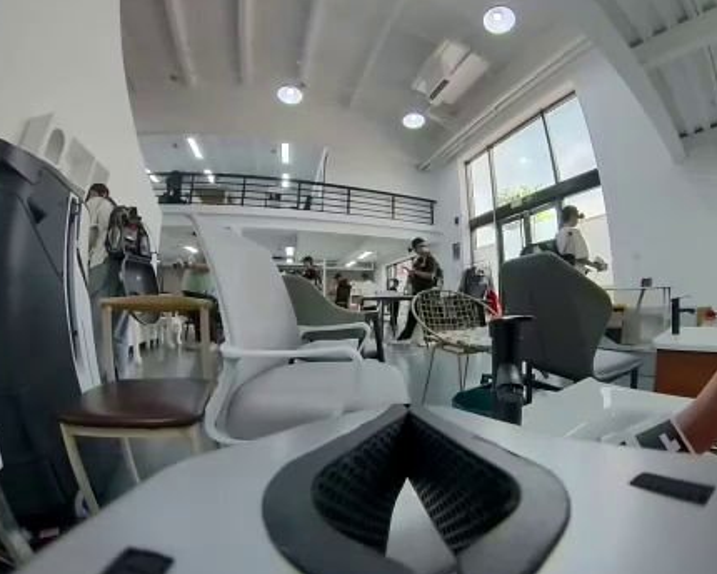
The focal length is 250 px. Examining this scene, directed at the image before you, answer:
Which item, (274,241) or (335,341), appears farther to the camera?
(274,241)

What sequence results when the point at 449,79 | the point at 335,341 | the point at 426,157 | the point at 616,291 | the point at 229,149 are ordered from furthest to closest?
the point at 426,157, the point at 229,149, the point at 449,79, the point at 616,291, the point at 335,341

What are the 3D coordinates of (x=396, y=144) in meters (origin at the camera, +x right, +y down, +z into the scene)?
(0.936, -3.956, 6.339)

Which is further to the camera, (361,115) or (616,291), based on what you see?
(361,115)

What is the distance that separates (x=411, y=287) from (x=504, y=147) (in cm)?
414.8

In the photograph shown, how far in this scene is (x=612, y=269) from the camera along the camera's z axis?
2.465 meters

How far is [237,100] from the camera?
16.873 feet

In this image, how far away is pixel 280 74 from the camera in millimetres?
4968

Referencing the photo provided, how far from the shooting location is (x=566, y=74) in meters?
2.579

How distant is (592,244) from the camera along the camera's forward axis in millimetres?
3001

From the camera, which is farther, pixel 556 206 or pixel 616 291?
pixel 556 206

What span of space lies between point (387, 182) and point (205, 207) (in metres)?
4.471

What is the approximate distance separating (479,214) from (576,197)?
255.8cm

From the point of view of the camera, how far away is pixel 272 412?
519 millimetres

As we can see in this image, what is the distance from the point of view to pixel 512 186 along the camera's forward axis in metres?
4.551

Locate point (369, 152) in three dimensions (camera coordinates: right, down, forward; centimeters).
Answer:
(20.3, -355.8, 621.1)

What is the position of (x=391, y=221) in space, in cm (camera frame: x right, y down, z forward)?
(81.4, -171.1, 635.1)

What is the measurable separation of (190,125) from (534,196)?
779.4 centimetres

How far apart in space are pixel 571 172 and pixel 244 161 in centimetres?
743.2

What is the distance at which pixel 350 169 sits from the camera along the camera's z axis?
243.44 inches

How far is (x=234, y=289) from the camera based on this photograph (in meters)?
0.583

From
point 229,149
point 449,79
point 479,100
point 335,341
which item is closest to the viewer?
point 335,341

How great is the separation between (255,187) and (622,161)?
7165 millimetres
